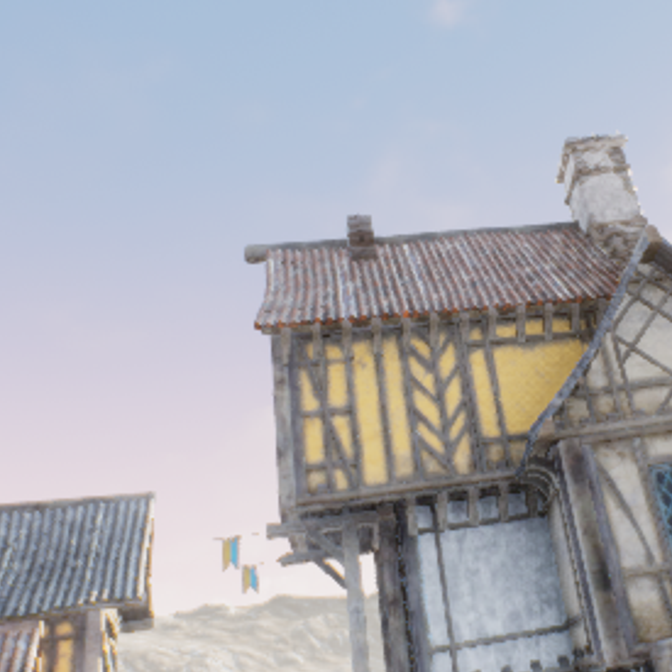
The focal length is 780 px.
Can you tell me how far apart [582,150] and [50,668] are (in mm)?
16306

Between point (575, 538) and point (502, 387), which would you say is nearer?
point (575, 538)

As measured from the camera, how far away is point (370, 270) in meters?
15.8

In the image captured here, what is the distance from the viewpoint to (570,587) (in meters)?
11.7

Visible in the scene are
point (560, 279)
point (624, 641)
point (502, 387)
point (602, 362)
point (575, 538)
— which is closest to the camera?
point (624, 641)

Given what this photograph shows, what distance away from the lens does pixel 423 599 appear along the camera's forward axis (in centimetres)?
1260

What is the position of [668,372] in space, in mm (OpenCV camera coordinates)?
(5187, 600, 11415)

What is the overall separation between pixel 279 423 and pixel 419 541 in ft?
9.81

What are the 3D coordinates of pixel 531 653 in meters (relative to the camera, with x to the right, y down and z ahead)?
(3.16, 4.99, 12.20)

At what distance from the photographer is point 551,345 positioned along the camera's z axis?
13739 mm

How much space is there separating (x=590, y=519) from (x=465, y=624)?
300 cm

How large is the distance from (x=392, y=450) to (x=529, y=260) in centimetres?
518

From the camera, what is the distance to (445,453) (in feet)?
42.6

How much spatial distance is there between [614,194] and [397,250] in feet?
16.5

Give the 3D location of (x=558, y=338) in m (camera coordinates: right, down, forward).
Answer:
(4.14, 0.07, 13.80)

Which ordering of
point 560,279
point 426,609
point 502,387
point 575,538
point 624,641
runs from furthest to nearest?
point 560,279 → point 502,387 → point 426,609 → point 575,538 → point 624,641

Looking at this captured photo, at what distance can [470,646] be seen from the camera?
12.3 m

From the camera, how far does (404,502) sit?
43.4ft

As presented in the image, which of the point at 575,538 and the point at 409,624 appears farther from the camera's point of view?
the point at 409,624

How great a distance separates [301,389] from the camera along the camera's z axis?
1357 cm

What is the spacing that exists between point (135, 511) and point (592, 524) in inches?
564

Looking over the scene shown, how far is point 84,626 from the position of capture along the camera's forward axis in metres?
19.1

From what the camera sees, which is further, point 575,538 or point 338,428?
point 338,428
